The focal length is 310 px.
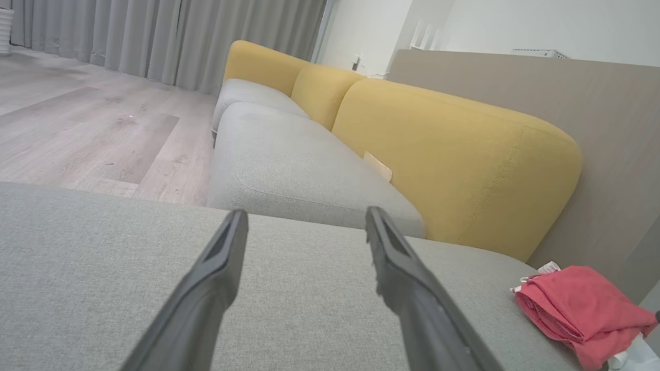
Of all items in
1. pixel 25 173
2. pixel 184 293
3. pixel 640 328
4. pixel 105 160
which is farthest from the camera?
pixel 105 160

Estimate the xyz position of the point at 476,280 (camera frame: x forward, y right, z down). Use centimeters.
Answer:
(50.1, 23.4, 15.3)

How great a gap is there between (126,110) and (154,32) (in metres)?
1.670

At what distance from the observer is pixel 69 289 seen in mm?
235

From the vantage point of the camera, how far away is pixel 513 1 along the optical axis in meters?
1.518

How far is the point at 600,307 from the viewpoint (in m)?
0.431

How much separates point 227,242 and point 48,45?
4.157m

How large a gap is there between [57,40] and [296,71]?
2.504 metres

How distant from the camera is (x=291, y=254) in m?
0.392

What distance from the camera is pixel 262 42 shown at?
3441 millimetres

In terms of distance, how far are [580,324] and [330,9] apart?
3.646 meters

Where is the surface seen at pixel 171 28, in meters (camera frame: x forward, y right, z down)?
(3.095, -1.685, -1.668)

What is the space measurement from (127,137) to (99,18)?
2324 millimetres

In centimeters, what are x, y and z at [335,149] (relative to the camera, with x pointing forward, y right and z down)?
(116.2, 1.9, -13.7)

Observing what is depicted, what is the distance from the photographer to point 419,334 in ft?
0.226

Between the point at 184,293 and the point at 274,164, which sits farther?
the point at 274,164

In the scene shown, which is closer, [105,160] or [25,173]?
[25,173]

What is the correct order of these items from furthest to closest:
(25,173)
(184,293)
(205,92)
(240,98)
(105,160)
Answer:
(205,92), (240,98), (105,160), (25,173), (184,293)

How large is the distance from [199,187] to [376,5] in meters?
1.907

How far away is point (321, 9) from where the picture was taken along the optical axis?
3.496 meters

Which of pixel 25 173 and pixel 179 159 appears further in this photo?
pixel 179 159

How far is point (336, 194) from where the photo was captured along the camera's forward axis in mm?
760

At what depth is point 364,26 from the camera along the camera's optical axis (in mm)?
2404
